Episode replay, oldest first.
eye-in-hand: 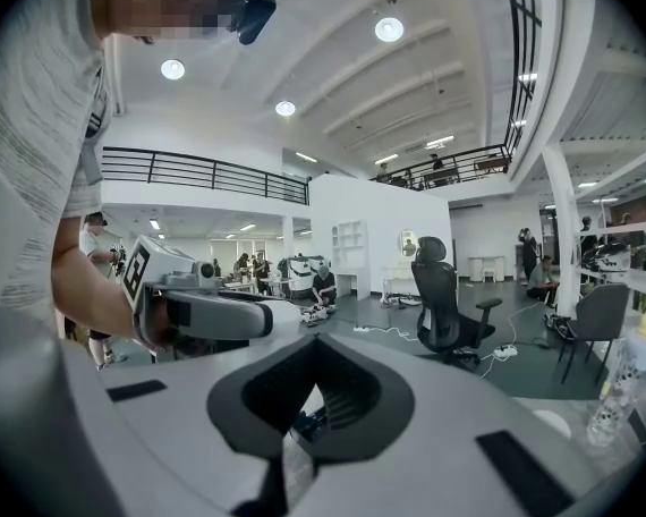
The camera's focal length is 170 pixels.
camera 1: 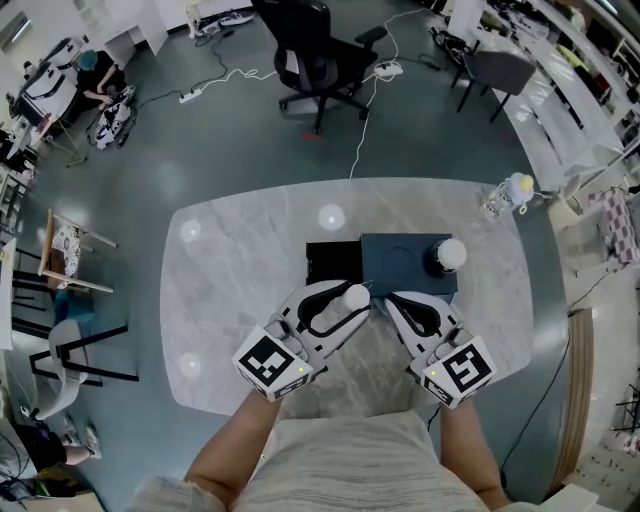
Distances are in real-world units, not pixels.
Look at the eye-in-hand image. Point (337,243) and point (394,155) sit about 17.9 ft from each other.
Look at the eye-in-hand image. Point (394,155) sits 22.1 ft from the camera.
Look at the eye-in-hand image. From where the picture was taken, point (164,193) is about 9.4 ft away.
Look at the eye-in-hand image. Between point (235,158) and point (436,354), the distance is 19.1 ft.
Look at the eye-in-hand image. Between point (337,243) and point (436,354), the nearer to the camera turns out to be point (436,354).
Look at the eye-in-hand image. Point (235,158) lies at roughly 13.3 ft from the camera.
